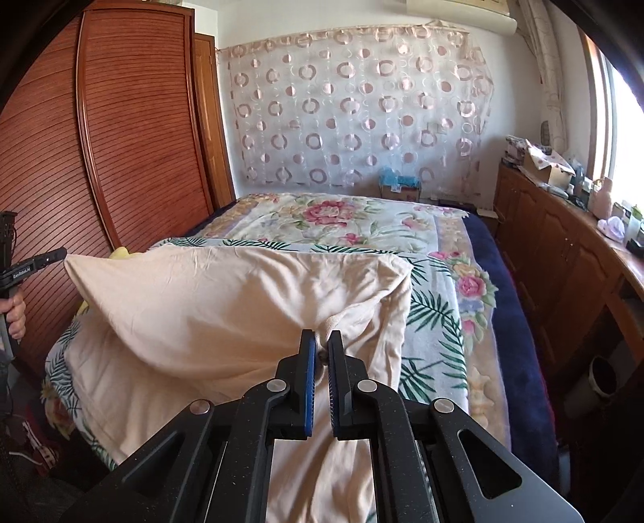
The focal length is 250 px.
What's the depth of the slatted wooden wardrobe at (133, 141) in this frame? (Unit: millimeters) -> 730 mm
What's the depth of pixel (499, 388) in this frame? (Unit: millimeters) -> 445 mm
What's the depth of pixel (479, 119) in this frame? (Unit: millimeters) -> 1318 mm
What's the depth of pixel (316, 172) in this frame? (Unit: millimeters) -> 2010 mm
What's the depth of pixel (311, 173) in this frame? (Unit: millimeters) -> 2026 mm
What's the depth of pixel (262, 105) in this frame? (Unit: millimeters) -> 1726 mm
